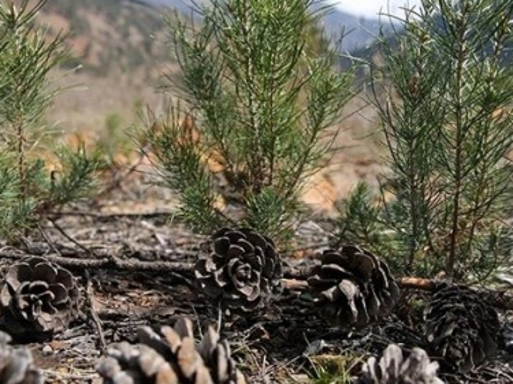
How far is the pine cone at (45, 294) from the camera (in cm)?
43.2
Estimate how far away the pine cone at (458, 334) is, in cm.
41.5
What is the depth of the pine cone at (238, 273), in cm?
45.3
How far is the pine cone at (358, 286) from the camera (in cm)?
44.0
